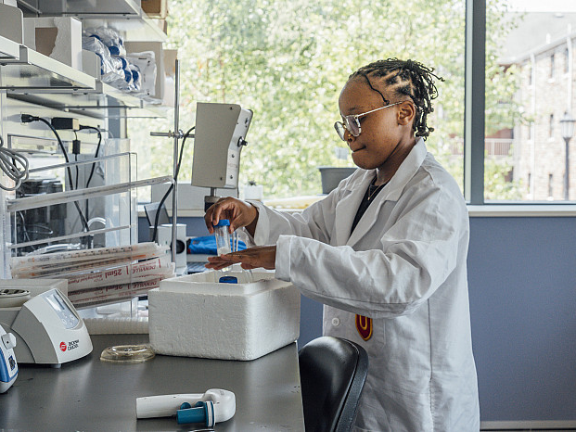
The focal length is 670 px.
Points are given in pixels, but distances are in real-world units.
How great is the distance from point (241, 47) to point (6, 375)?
8.94ft

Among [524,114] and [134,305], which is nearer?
[134,305]

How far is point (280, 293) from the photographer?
139 centimetres

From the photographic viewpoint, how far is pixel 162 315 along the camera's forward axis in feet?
4.39

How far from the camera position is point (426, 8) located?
349cm

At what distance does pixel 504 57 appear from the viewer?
344cm

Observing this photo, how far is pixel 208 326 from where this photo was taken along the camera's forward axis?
4.29 ft

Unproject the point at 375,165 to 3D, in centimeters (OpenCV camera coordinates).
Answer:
(22, -12, 165)

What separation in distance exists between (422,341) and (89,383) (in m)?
0.75

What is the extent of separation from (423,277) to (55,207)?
1.29 meters

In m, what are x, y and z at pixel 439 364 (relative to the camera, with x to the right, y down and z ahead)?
(0.35, 0.34, 1.54)

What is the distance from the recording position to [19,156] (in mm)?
1496

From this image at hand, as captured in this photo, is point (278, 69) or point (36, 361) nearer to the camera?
point (36, 361)

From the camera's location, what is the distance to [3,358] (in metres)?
1.13

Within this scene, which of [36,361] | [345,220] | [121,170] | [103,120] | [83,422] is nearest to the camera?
[83,422]

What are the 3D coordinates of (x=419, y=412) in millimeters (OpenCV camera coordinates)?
(300, 448, 1522)

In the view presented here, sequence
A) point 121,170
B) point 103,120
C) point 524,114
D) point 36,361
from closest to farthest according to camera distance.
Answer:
point 36,361, point 121,170, point 103,120, point 524,114

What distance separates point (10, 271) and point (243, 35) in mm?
2260

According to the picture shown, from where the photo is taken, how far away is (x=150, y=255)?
1.72 m

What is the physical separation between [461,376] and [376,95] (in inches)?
27.3

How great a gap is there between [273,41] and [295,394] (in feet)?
9.04

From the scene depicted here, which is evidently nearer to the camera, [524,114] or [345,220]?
[345,220]

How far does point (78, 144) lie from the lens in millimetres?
2334
